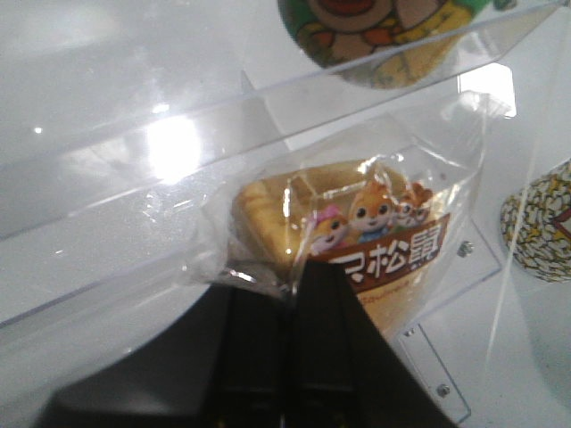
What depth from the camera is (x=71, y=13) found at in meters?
0.364

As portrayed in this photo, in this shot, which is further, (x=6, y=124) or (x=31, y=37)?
(x=31, y=37)

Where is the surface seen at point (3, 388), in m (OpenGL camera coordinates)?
(-0.161, -0.110, -0.250)

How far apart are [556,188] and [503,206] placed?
0.217 ft

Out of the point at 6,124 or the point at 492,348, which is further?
the point at 492,348

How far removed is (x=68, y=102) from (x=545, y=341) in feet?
1.390

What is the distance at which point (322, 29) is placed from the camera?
0.136 m

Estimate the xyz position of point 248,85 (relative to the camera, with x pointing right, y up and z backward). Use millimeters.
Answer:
(-33, 96, -384)

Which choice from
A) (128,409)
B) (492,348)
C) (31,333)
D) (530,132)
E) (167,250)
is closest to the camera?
(128,409)

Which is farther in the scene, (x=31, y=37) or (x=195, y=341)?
(x=31, y=37)

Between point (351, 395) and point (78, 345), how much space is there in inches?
9.78

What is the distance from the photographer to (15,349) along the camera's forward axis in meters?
0.259

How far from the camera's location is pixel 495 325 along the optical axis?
356mm

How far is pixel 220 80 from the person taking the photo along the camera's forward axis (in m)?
0.379

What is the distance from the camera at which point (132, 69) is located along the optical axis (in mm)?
359

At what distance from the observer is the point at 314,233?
0.390 ft

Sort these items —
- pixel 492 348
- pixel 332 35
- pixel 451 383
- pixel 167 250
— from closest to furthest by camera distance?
pixel 332 35 → pixel 167 250 → pixel 451 383 → pixel 492 348

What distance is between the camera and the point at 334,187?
0.128m

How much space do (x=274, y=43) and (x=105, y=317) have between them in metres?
0.277

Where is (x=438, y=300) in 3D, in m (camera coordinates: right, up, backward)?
(0.122, -0.085, -0.352)

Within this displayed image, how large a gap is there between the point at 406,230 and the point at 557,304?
0.325 m

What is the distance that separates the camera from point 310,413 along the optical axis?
71 mm

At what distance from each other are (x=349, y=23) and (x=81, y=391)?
11.3 cm
